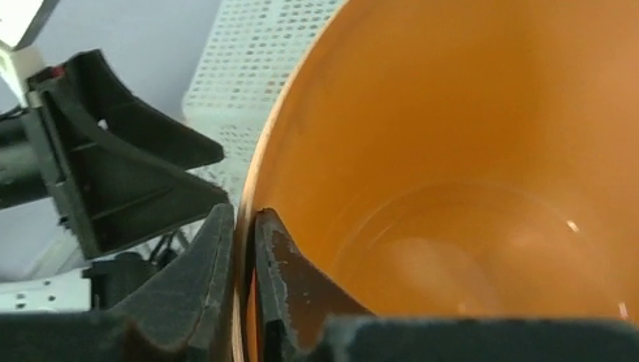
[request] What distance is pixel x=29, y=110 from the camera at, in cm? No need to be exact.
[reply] Pixel x=29, y=110 appears at a camera distance of 28 centimeters.
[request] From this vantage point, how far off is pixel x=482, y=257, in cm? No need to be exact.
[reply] Pixel x=482, y=257 is at a depth of 23 centimeters.
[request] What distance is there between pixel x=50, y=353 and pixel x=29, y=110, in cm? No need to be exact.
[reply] The Euclidean distance from pixel x=50, y=353 to pixel x=29, y=110 measures 29 centimeters.
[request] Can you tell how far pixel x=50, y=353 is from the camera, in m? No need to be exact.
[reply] The estimated depth of pixel x=50, y=353 from the camera is 0.03 meters.
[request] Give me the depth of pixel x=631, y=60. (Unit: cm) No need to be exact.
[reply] The z-distance from the camera to pixel x=631, y=60 is 21 centimeters.
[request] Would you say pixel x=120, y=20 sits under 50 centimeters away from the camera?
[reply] no
